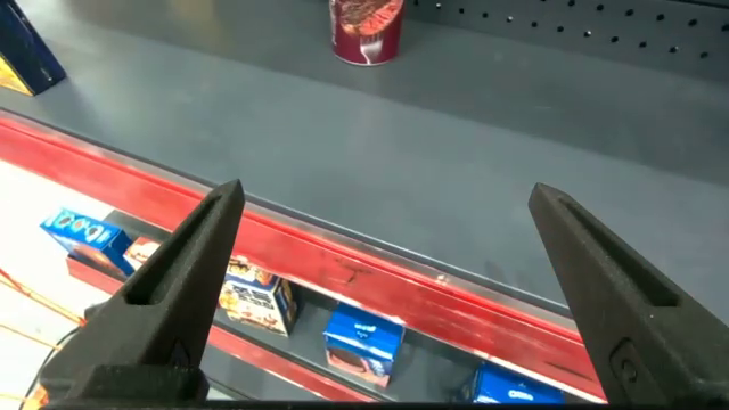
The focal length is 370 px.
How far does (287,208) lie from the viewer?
269 mm

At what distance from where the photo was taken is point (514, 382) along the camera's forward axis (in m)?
0.467

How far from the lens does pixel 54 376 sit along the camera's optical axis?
0.061m

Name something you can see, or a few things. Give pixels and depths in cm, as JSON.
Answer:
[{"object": "shelf", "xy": [456, 160], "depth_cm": 29.8}]

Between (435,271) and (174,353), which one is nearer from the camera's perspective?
(174,353)

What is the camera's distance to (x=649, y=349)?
0.236ft

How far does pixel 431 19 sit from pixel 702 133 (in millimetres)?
290

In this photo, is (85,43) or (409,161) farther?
(85,43)

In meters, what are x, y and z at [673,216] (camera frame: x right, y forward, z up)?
(0.229, 0.270, -0.009)

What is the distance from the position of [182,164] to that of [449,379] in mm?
509

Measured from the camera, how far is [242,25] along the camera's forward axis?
42.9 cm

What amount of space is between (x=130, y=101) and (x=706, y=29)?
54.7cm

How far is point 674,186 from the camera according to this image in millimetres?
289

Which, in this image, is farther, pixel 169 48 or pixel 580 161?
pixel 169 48

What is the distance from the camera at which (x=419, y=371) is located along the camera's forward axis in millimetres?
595

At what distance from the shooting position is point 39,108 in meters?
0.329

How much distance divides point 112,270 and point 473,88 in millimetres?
726

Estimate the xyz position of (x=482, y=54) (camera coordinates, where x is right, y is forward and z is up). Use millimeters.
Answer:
(128, 396, 160)
